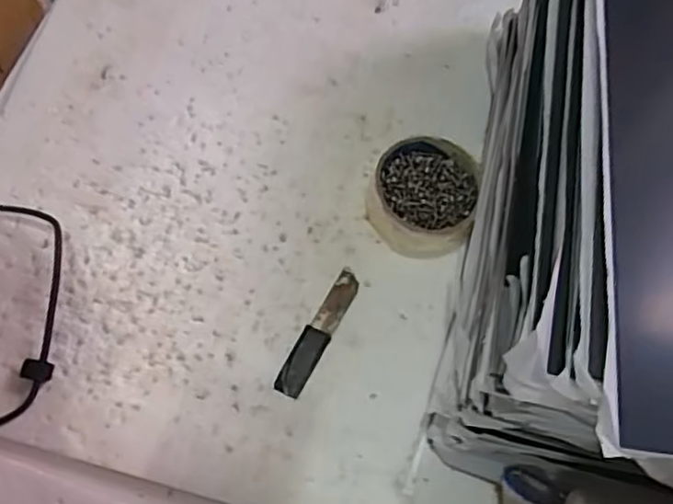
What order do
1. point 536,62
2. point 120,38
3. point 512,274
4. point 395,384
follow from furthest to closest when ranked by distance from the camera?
point 120,38, point 395,384, point 536,62, point 512,274

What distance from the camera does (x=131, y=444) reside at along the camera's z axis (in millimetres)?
454

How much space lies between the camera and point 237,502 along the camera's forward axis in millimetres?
447

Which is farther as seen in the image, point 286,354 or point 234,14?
point 234,14

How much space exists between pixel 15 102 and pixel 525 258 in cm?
43.9

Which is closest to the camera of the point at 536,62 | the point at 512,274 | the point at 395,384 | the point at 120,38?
the point at 512,274

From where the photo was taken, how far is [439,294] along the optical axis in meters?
0.501

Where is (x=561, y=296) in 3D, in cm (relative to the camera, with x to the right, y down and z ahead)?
(10.2, 2.0, 30.3)

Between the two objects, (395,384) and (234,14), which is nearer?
(395,384)

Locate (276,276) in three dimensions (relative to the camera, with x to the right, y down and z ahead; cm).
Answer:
(-4.6, 1.9, 51.0)

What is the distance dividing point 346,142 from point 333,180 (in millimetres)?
40

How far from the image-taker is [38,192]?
52.4 centimetres

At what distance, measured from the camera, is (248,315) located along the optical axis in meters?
0.494

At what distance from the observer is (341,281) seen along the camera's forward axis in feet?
1.656

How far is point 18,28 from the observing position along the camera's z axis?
38.81 inches

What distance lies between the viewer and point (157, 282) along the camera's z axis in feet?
1.647

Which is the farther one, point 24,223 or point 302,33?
point 302,33

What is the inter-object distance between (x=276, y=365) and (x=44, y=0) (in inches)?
31.79

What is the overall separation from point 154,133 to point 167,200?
63 millimetres

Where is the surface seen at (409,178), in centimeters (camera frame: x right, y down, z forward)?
(5.8, -5.8, 52.5)

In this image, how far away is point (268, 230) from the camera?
520mm

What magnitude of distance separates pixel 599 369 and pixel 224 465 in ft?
0.875

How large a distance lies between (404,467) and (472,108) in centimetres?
29.7
